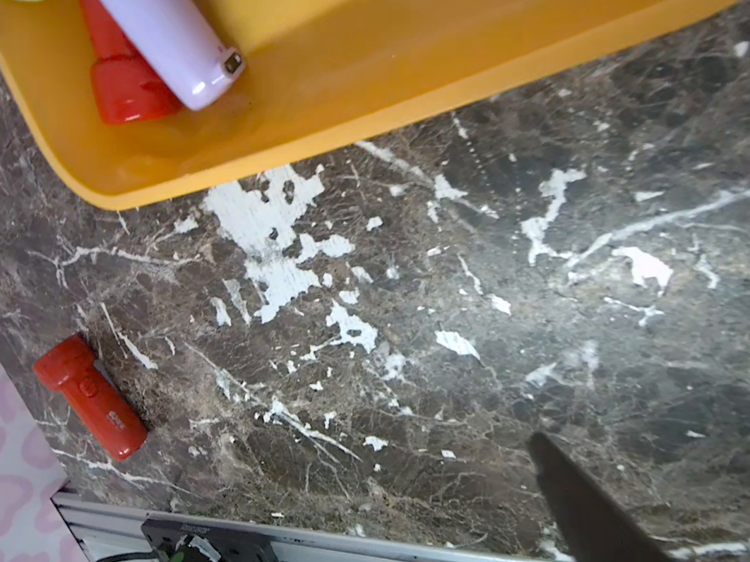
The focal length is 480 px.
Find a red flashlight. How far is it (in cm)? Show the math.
Location: (66, 368)
Endpoints: (53, 348), (134, 452)
Span in pixels = √((134 - 53)² + (452 - 348)²) = 132 px
Real span ≈ 11.9 cm
Distance from the camera = focal length × real span / span in pixels = 480 × 11.9 / 132 = 43.3 cm
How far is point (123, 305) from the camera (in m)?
0.393
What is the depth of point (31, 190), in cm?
42.2
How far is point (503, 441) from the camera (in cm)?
25.5
